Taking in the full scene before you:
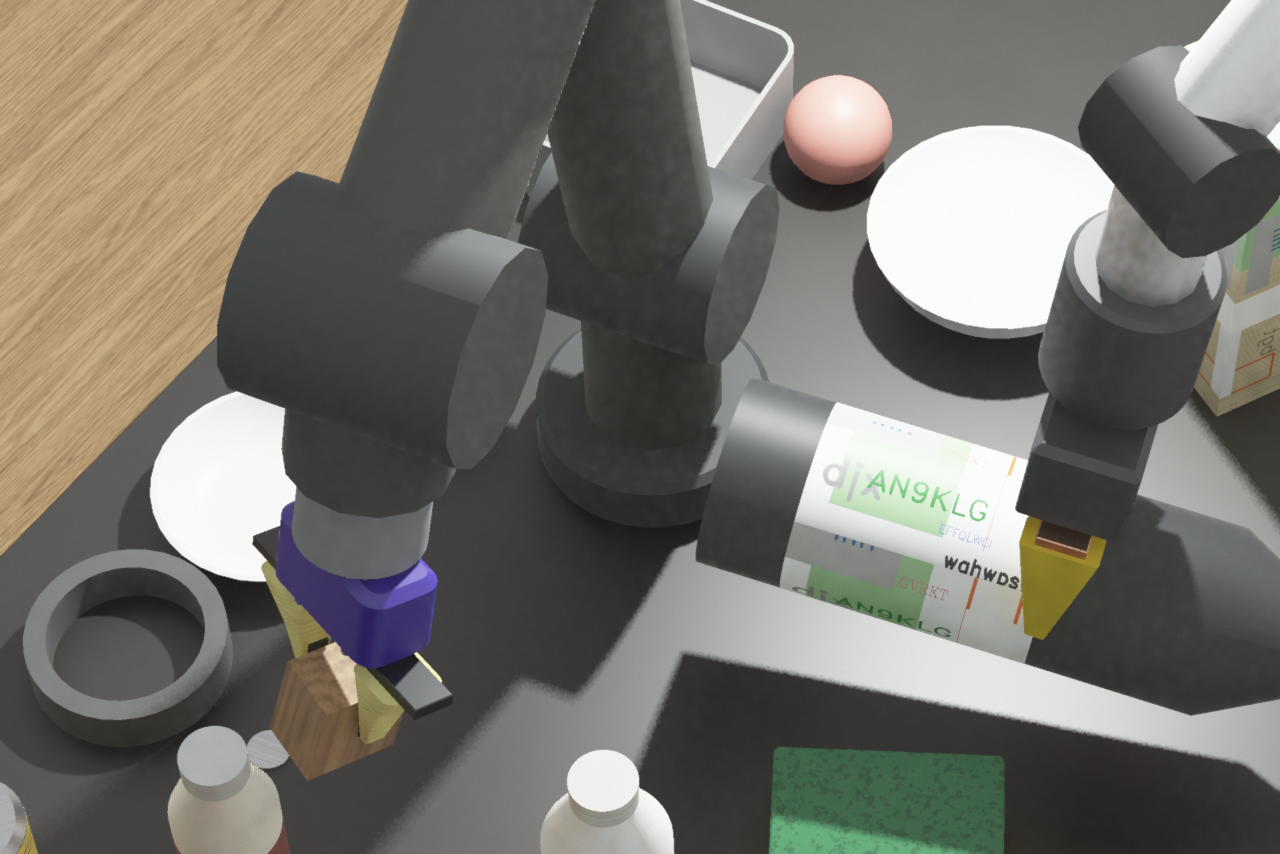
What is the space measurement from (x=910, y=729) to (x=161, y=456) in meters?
0.391

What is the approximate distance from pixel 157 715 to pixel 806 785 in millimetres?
307

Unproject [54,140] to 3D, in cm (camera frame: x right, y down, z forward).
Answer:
(-49.3, -24.1, 316.6)

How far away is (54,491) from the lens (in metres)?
2.947

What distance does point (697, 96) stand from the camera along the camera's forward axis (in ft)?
6.580

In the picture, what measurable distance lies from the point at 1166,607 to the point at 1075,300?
0.195 m

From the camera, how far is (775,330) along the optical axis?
75.33 inches

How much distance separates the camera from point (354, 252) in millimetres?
1387

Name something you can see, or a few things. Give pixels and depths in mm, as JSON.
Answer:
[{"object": "bowl", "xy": [983, 225], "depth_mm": 1946}]

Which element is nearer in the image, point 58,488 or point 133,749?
point 133,749

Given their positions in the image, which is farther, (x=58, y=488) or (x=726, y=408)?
(x=58, y=488)

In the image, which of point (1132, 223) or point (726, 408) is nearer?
point (1132, 223)

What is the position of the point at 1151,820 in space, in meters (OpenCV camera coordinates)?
(0.236, 0.182, 1.736)

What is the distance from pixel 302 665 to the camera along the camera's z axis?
153.1 cm

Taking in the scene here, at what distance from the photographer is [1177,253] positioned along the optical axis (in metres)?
1.447

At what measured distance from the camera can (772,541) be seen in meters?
1.669

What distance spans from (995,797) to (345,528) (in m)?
0.390

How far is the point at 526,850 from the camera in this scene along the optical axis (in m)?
1.735
